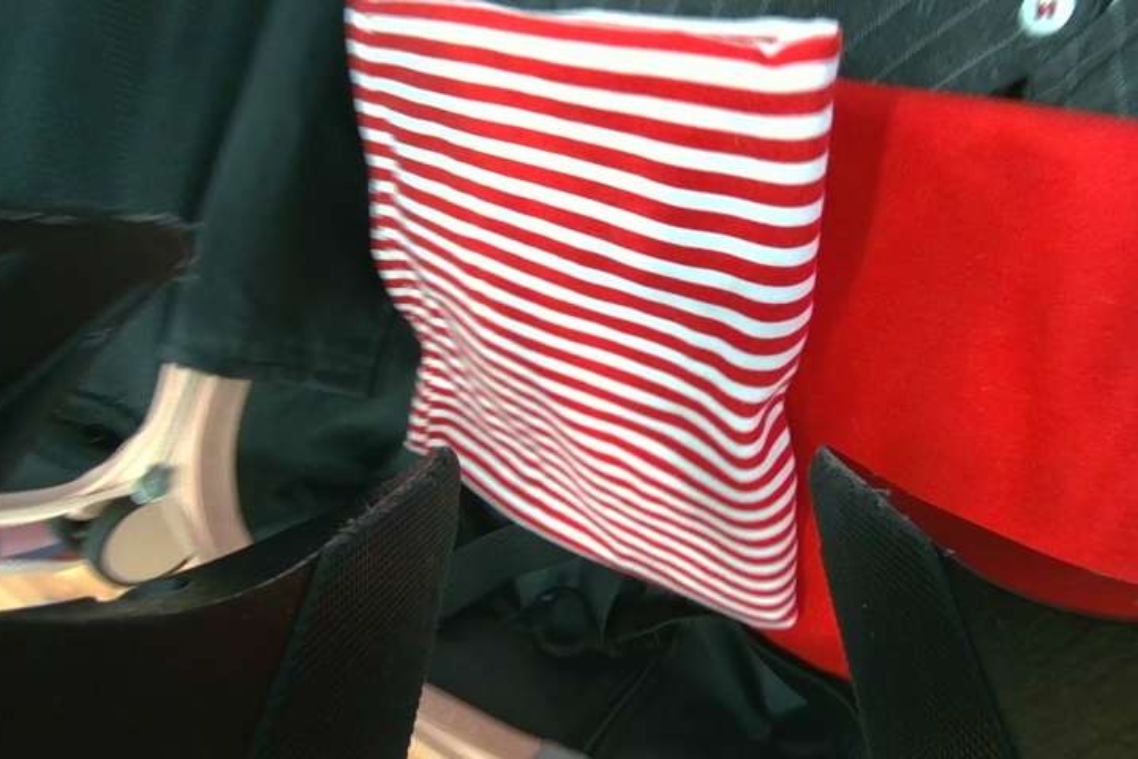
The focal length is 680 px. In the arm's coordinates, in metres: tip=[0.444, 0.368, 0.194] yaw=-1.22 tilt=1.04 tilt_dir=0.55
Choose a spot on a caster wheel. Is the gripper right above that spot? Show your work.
Caster wheel: at (133, 549)
Where the gripper would land: (698, 457)
Gap right in the picture ≈ -0.304 m
Gap up in the picture ≈ -0.045 m
Picture right, in the arm's axes = (cos(yaw), sin(yaw)) = (cos(-1.22), sin(-1.22)) = (0.344, -0.939)
Picture up, in the arm's axes = (-sin(yaw), cos(yaw)) = (0.939, 0.344)
Move = gap right · picture right + gap up · picture up = -0.304 · (0.344, -0.939) + (-0.045) · (0.939, 0.344) = (-0.147, 0.270) m
Target = tip + move = (0.444, 0.368) + (-0.147, 0.270) = (0.297, 0.638) m
Distance to move = √((-0.147)² + 0.270²) = 0.307 m
Lined up (within 0.02 m)? 0.307 ≥ 0.02, so no
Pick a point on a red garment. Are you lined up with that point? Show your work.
Red garment: at (1062, 362)
Where the gripper would land: (698, 457)
Gap right in the picture ≈ 0.099 m
Gap up in the picture ≈ 0.024 m
Picture right, in the arm's axes = (cos(yaw), sin(yaw)) = (cos(-1.22), sin(-1.22)) = (0.344, -0.939)
Picture up, in the arm's axes = (-sin(yaw), cos(yaw)) = (0.939, 0.344)
Move = gap right · picture right + gap up · picture up = 0.099 · (0.344, -0.939) + 0.024 · (0.939, 0.344) = (0.057, -0.085) m
Target = tip + move = (0.444, 0.368) + (0.057, -0.085) = (0.501, 0.283) m
Distance to move = √(0.057² + (-0.085)²) = 0.102 m
Lined up (within 0.02 m)? 0.102 ≥ 0.02, so no
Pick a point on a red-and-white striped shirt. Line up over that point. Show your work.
Red-and-white striped shirt: at (595, 143)
Where the gripper would land: (698, 457)
Gap right in the picture ≈ -0.018 m
Gap up in the picture ≈ 0.082 m
Picture right, in the arm's axes = (cos(yaw), sin(yaw)) = (cos(-1.22), sin(-1.22)) = (0.344, -0.939)
Picture up, in the arm's axes = (-sin(yaw), cos(yaw)) = (0.939, 0.344)
Move = gap right · picture right + gap up · picture up = -0.018 · (0.344, -0.939) + 0.082 · (0.939, 0.344) = (0.071, 0.045) m
Target = tip + move = (0.444, 0.368) + (0.071, 0.045) = (0.515, 0.413) m
Distance to move = √(0.071² + 0.045²) = 0.084 m
Lined up before moving (within 0.02 m)? 0.084 ≥ 0.02, so no
